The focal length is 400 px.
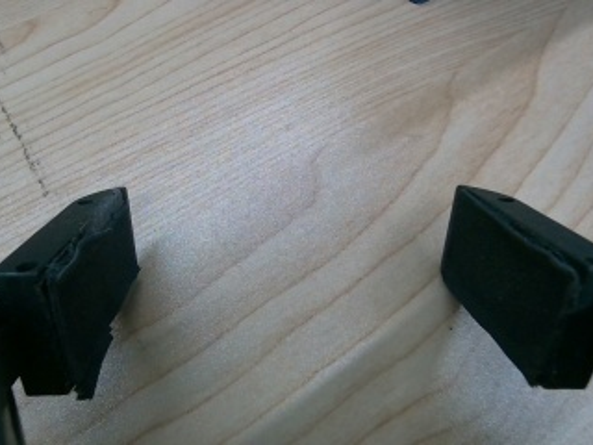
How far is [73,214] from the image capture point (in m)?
0.076

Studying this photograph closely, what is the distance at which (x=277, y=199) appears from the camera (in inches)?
4.54

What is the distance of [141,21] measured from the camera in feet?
0.457

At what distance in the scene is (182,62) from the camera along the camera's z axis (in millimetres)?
133

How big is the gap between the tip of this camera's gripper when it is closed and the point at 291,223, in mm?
7

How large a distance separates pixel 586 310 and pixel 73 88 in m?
0.144

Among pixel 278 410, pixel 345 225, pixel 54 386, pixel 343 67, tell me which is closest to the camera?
pixel 54 386

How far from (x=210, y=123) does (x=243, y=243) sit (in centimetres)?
4.2

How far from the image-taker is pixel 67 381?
64mm

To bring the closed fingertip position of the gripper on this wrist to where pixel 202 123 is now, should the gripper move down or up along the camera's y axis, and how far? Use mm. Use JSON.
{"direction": "up", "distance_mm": 26}

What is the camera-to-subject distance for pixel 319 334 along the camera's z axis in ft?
0.331

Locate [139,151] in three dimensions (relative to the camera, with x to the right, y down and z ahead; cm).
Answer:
(-4.7, -2.2, 11.8)

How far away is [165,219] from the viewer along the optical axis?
0.110m

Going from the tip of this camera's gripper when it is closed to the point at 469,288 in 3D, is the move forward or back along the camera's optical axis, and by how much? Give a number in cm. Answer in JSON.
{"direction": "back", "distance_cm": 1.8}

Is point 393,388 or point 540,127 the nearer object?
point 393,388

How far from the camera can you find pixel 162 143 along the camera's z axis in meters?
0.120

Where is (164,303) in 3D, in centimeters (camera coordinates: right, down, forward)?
(-3.4, 2.1, 10.0)

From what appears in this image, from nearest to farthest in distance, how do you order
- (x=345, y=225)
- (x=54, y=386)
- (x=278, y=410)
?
(x=54, y=386) → (x=278, y=410) → (x=345, y=225)

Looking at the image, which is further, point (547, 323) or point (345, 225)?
point (345, 225)

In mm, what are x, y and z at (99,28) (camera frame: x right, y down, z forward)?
(-70, -69, 136)

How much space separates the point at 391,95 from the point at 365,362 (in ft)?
0.276

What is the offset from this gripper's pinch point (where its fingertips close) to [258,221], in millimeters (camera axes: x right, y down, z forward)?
(-6, 4, 4)

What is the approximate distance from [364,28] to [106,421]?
0.474ft

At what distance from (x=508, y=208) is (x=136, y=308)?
0.088 m

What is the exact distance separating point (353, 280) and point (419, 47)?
0.089 meters

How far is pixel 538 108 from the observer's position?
0.444ft
